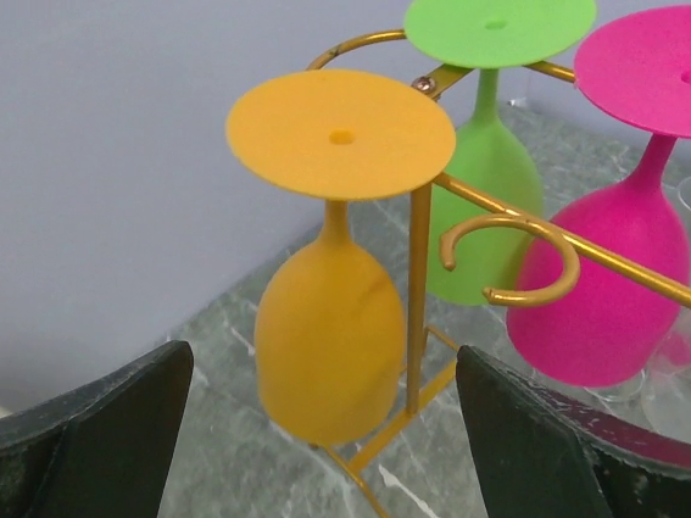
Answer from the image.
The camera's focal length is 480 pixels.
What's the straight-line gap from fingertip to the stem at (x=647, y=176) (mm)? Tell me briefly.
Distance from the fingertips to the stem at (x=647, y=176): 150 mm.

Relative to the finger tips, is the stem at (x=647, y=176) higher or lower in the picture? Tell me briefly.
In the picture, the stem at (x=647, y=176) appears higher than the finger tips.

